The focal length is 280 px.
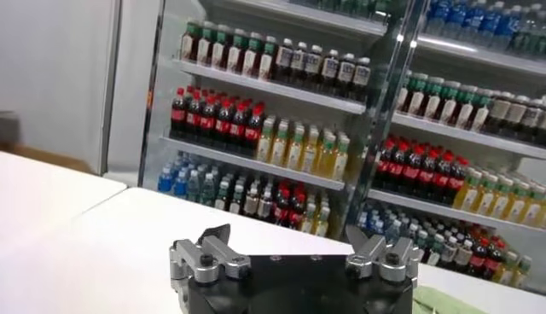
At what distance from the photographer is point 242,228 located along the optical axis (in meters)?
0.572

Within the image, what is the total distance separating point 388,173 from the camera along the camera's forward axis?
131.0 cm

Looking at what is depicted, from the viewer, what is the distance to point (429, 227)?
4.702 feet

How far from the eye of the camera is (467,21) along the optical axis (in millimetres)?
1204

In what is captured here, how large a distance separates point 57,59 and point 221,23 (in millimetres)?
1272

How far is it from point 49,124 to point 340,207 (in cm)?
215.9

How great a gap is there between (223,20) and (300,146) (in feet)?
2.673

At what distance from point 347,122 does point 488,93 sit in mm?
629

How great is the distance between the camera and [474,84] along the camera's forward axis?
1.453 meters

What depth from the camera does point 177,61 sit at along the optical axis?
1.279 metres

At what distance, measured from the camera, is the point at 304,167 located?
1.327m

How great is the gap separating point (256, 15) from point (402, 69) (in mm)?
796

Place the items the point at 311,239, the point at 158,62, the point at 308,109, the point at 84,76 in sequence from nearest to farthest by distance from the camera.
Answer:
the point at 311,239 < the point at 158,62 < the point at 308,109 < the point at 84,76

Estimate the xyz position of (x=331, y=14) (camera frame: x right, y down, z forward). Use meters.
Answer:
(0.248, -0.622, 1.189)

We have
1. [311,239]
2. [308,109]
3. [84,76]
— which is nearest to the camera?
[311,239]

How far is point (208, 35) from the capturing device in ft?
4.144

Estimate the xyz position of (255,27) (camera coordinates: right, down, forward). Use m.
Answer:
(-0.093, -0.713, 1.496)

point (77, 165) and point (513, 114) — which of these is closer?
point (513, 114)

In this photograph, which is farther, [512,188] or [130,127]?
[130,127]

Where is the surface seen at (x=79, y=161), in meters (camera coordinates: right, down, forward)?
(-1.461, 0.001, 2.109)

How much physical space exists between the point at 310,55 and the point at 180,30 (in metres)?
0.618

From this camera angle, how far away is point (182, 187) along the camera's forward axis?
1.374 metres
